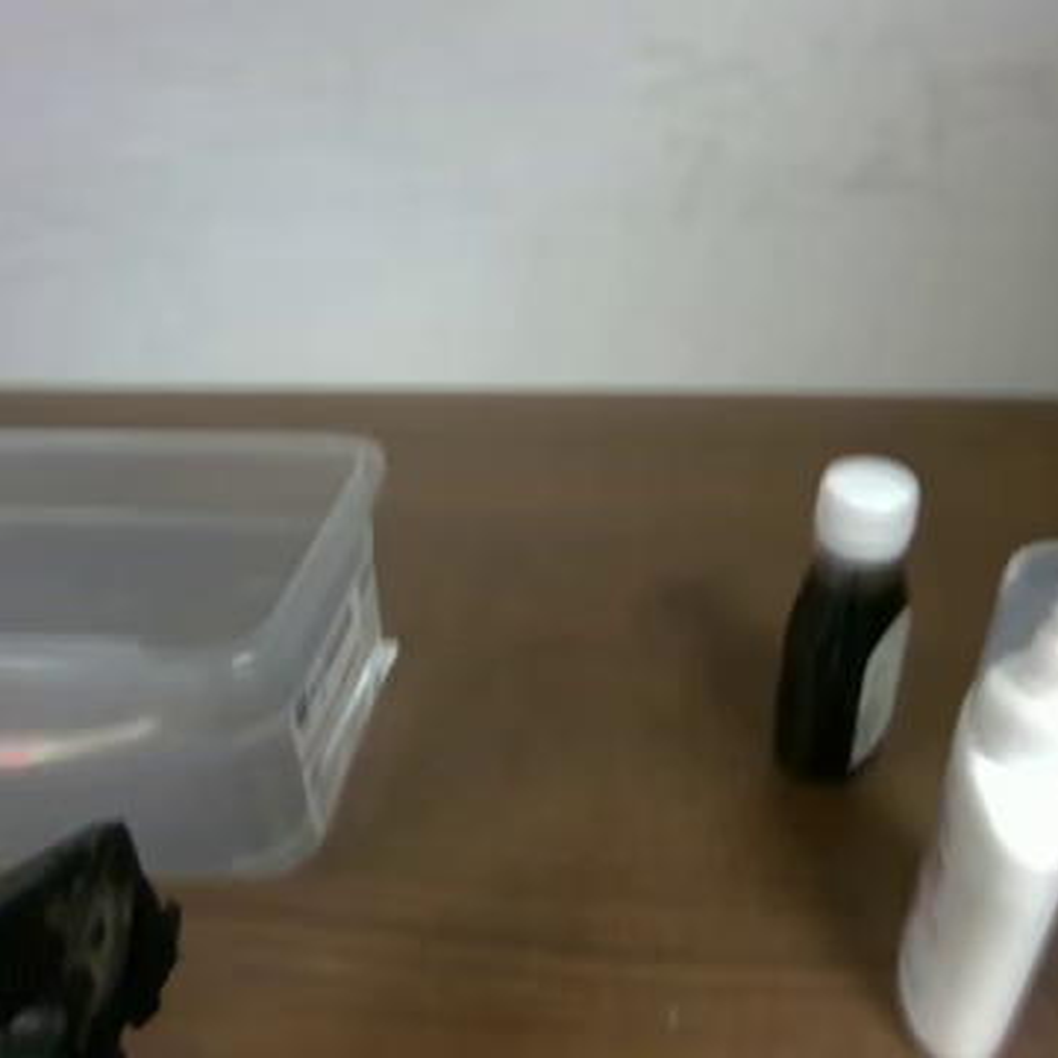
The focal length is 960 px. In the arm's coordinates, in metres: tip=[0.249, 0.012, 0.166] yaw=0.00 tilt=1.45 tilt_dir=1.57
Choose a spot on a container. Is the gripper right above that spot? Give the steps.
Container: pixel (24, 630)
Where the gripper would land: below the image
Offset right in the image ≈ -0.257 m
Offset up in the image ≈ 0.270 m
Image right, in the arm's axes = (cos(yaw), sin(yaw)) = (cos(0.00), sin(0.00)) = (1.000, 0.000)
Image up, in the arm's axes = (-sin(yaw), cos(yaw)) = (0.000, 1.000)
Move = offset right · image right + offset up · image up = -0.257 · (1.000, 0.000) + 0.270 · (0.000, 1.000) = (-0.257, 0.270) m
Goal = tip + move = (0.249, 0.012) + (-0.257, 0.270) = (-0.008, 0.282) m
Length of the move = √((-0.257)² + 0.270²) = 0.373 m
Lined up (within 0.02 m)? 0.373 ≥ 0.02, so no
